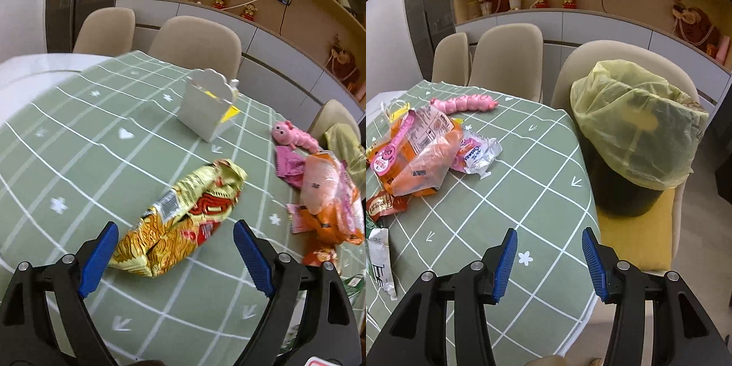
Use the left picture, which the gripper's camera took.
Q: Judging from the image, how far is the white paper box at (205, 107) from the point at (125, 262) in mm? No need to be exact.
A: 165
Q: Camera distance of the pink toy caterpillar at (295, 135) in mm? No need to be exact.
A: 240
Q: The point at (95, 276) or the point at (125, 262): which one is farther away from the camera?
A: point at (125, 262)
